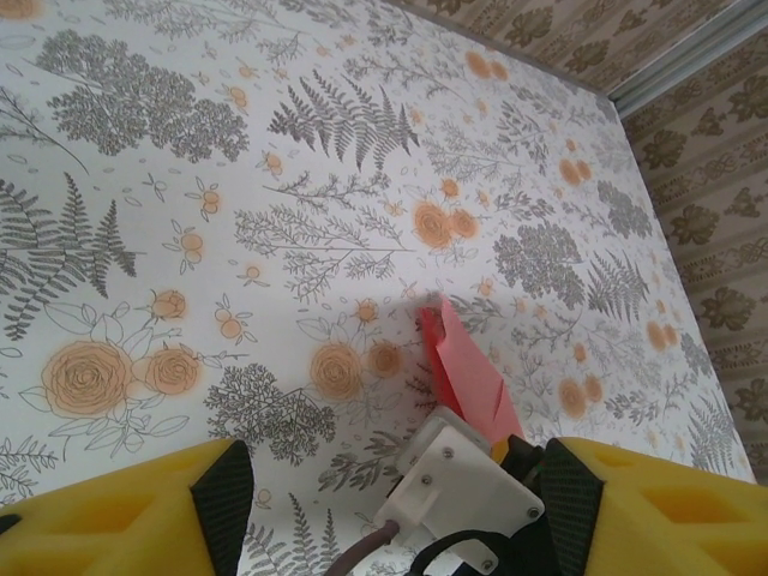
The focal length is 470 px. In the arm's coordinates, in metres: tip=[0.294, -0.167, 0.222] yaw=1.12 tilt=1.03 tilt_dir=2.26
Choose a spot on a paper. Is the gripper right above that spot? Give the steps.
Paper: at (471, 387)
Where the gripper would land: (179, 491)
Gap right in the picture ≈ 0.206 m
Gap up in the picture ≈ 0.079 m
Picture right, in the arm's axes = (cos(yaw), sin(yaw)) = (cos(1.12), sin(1.12)) = (0.436, 0.900)
Picture up, in the arm's axes = (-sin(yaw), cos(yaw)) = (-0.900, 0.436)
Move = gap right · picture right + gap up · picture up = 0.206 · (0.436, 0.900) + 0.079 · (-0.900, 0.436) = (0.019, 0.220) m
New position = tip + move = (0.294, -0.167) + (0.019, 0.220) = (0.313, 0.053) m
Length of the move = √(0.019² + 0.220²) = 0.221 m
Lined up (within 0.02 m)? 0.221 ≥ 0.02, so no
